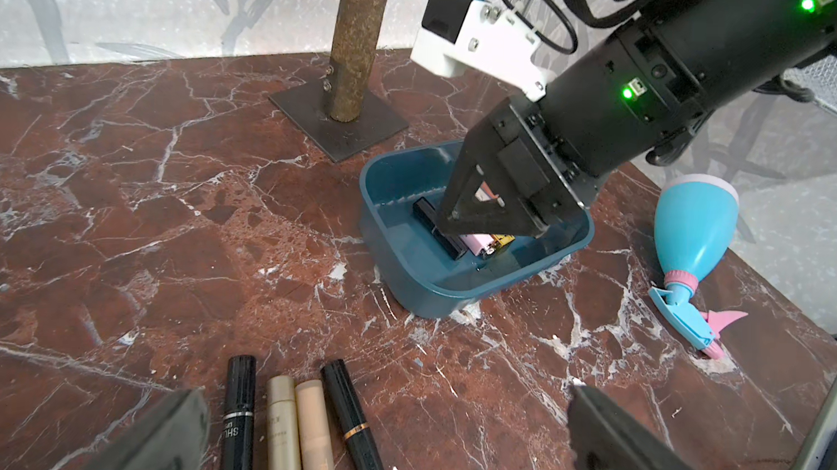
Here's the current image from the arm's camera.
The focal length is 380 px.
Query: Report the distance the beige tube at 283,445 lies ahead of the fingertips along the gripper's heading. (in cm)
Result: The beige tube at 283,445: 9.0cm.
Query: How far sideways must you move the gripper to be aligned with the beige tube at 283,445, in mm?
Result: Around 67mm left.
